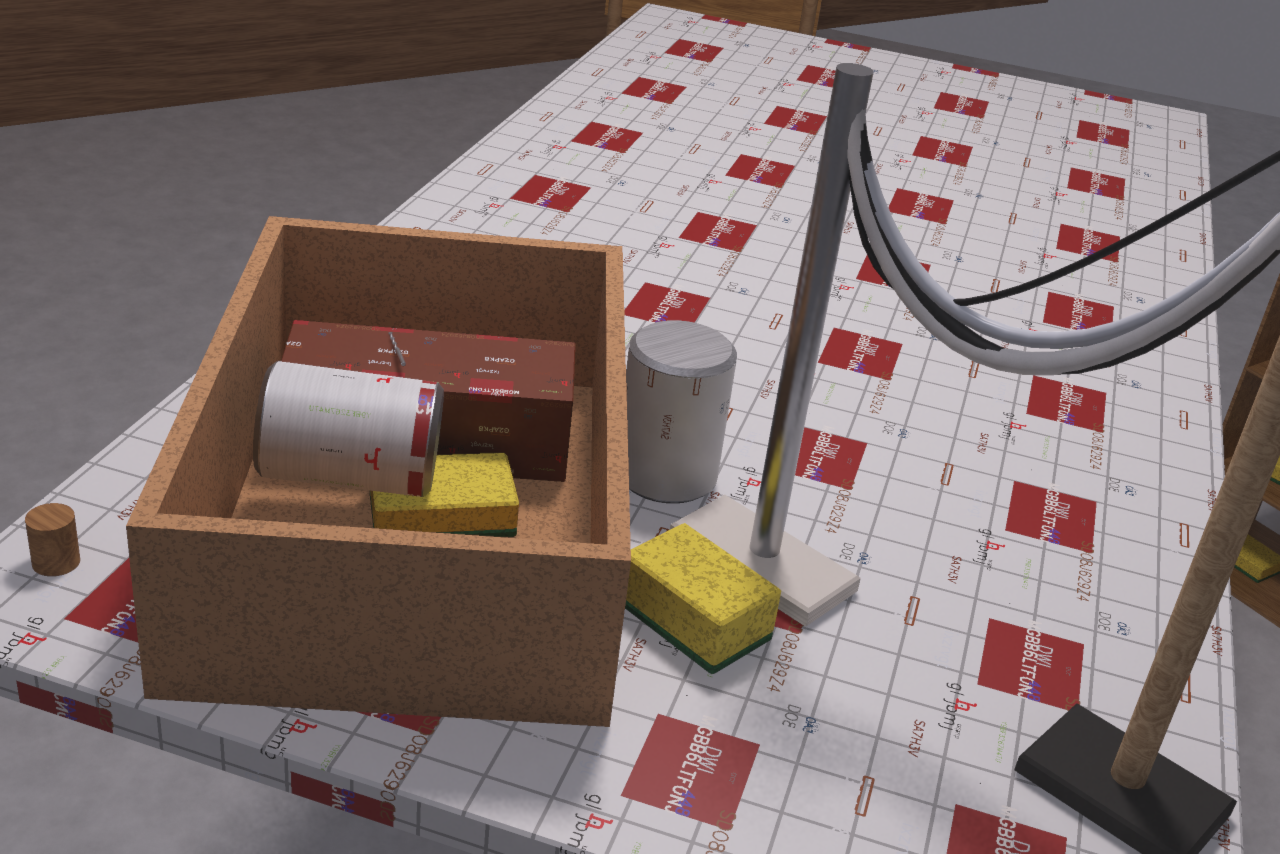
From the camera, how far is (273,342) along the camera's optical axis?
1.051 m

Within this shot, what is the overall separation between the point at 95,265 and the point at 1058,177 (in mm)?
2280

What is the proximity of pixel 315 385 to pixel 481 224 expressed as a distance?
50.3cm

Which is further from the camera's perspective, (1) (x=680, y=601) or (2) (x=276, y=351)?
(2) (x=276, y=351)

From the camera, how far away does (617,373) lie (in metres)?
0.925

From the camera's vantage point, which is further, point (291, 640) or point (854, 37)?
point (854, 37)

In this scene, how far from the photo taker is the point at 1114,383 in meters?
1.234

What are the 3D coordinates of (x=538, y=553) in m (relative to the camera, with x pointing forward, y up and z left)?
(0.760, -0.066, 0.053)

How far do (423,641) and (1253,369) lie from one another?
6.684ft

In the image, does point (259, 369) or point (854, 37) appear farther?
point (854, 37)

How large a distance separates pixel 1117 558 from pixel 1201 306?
1.212 feet

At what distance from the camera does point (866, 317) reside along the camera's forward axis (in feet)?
4.232

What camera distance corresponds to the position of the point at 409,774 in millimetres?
781

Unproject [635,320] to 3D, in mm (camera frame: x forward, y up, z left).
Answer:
(1240, 91, 4)

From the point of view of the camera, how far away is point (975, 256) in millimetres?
1424

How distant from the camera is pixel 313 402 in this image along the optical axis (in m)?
0.890

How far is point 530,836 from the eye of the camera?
0.756m
